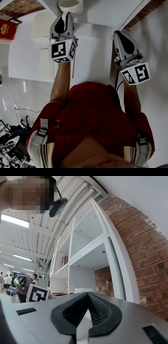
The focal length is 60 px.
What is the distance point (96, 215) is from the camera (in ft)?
1.261

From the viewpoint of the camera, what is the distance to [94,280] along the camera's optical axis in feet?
1.459

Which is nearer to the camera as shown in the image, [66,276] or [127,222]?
[127,222]

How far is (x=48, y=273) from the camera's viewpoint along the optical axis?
10.021 feet

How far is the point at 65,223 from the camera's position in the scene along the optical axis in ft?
4.269

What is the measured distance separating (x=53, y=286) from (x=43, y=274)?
2.252m

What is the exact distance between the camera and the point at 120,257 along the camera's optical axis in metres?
0.135

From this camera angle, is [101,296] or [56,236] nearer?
[101,296]

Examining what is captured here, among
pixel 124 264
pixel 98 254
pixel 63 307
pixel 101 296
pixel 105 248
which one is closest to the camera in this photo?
pixel 63 307

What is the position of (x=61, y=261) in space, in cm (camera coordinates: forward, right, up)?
(77.6, -30.6, -1.4)

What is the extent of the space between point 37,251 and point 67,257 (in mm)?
3348

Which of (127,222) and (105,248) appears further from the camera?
(127,222)

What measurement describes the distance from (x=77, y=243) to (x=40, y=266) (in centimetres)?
421.1

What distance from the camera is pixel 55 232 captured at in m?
1.538

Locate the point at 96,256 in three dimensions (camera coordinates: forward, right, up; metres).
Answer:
(0.265, 0.055, 0.018)

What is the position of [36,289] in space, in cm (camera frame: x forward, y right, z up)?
(15.5, -16.4, -9.5)

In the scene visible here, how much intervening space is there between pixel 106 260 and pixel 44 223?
7.304ft

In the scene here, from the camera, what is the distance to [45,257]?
8.653 feet

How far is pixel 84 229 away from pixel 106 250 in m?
0.425

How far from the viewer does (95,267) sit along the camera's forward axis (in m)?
0.413

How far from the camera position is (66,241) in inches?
24.86

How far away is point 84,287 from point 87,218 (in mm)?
512

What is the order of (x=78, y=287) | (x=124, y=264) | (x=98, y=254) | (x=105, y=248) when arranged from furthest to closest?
(x=78, y=287), (x=98, y=254), (x=105, y=248), (x=124, y=264)
